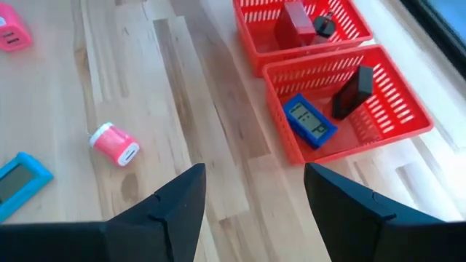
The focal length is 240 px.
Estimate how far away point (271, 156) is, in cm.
26.7
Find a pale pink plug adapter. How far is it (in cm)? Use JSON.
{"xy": [15, 36], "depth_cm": 27.4}
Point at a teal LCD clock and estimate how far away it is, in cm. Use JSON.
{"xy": [25, 175], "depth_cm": 22.0}
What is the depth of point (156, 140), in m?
0.26
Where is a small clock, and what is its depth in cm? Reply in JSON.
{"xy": [311, 126], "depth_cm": 27.0}
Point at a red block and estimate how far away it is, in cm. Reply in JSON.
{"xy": [295, 31], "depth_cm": 28.5}
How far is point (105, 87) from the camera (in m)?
0.28
